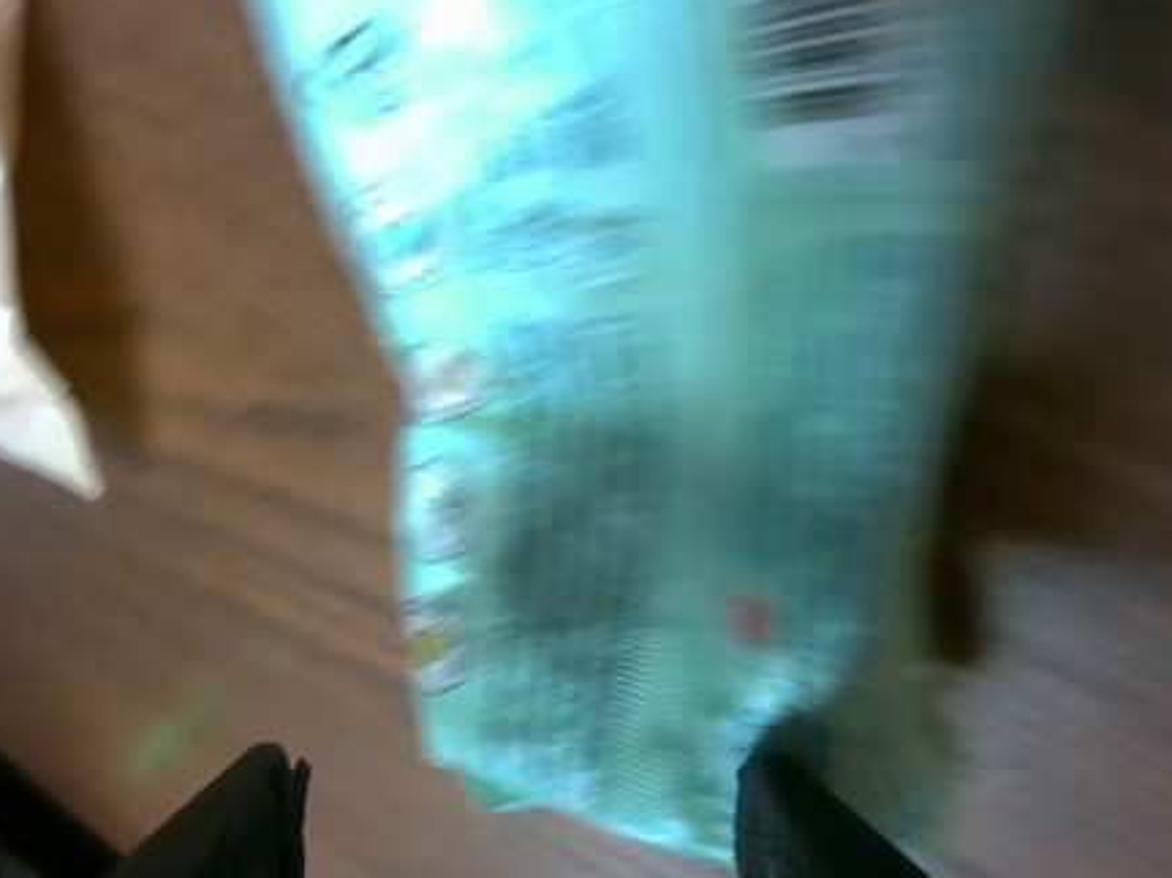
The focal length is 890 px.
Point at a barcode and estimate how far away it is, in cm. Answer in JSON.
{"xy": [819, 31], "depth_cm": 7.3}
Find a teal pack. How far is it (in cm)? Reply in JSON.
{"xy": [651, 178], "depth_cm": 8.4}
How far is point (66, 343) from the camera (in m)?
0.182
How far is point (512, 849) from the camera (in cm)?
17.6
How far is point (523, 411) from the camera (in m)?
0.099
